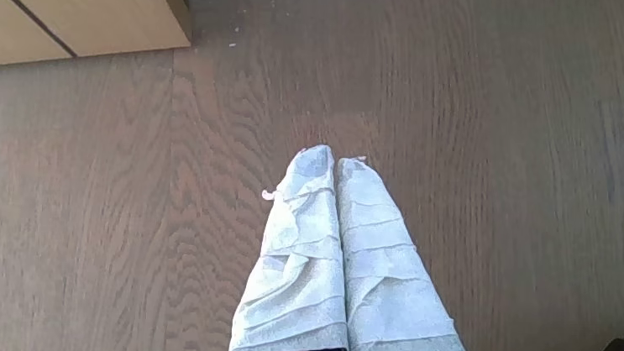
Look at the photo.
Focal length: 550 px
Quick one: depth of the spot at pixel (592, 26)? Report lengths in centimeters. 70.6 centimeters
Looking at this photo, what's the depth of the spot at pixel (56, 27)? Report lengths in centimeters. 62.2 centimeters
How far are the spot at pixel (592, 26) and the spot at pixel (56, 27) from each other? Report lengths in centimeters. 65.0 centimeters
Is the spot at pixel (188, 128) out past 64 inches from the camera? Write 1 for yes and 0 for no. 0
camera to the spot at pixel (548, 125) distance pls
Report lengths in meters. 0.678 meters
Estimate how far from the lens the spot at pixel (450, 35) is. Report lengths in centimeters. 70.9 centimeters
